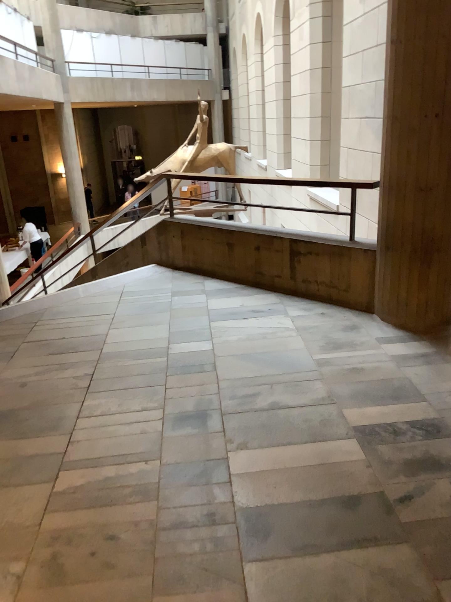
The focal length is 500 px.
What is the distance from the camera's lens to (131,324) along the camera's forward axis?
3.78 metres

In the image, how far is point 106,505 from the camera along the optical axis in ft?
6.56

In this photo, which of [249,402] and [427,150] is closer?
[249,402]

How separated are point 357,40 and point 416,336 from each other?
197 cm

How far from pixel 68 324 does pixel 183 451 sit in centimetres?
193

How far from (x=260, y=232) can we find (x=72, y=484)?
106 inches

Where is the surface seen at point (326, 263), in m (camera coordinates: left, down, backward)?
(-0.79, -0.24, -3.87)

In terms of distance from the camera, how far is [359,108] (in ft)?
10.9

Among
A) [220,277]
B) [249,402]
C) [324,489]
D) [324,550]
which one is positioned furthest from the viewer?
[220,277]

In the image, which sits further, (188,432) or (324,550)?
(188,432)

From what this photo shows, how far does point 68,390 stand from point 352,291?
6.99ft

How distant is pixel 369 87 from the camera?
3.19 m

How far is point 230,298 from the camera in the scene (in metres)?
4.17

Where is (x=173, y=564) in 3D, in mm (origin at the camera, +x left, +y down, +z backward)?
(173, 921, -1713)

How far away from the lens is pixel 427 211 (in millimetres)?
3041

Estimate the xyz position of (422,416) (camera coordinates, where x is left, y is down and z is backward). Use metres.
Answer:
(-0.94, 0.58, -2.39)

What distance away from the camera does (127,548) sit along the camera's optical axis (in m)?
1.79

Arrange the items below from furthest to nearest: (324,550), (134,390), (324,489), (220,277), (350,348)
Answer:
(220,277) → (350,348) → (134,390) → (324,489) → (324,550)

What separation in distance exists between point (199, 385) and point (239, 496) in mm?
923

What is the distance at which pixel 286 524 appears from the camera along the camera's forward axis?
6.04ft

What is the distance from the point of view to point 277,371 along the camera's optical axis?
2.94 metres

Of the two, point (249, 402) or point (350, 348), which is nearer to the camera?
point (249, 402)

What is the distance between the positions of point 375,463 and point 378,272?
169cm
